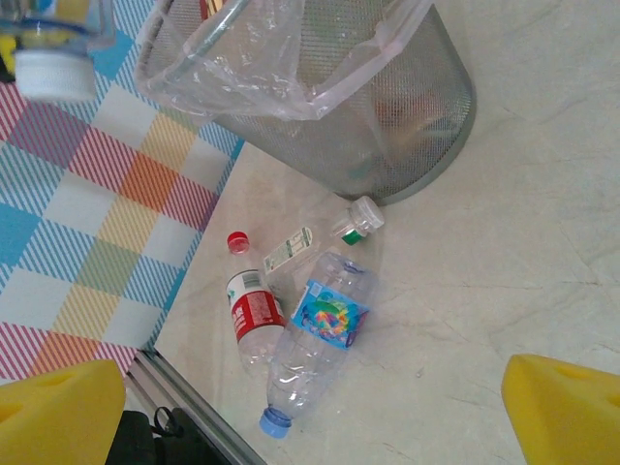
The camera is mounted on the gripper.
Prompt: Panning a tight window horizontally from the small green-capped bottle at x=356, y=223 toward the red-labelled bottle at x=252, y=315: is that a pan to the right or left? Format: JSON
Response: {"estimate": "left"}

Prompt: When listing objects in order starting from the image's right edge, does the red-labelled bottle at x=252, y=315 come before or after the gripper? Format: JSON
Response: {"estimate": "after"}

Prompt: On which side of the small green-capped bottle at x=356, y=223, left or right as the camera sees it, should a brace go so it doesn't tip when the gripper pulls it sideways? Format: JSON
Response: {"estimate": "left"}

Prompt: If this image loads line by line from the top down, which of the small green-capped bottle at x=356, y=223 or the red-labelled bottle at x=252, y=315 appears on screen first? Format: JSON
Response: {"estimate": "the small green-capped bottle"}

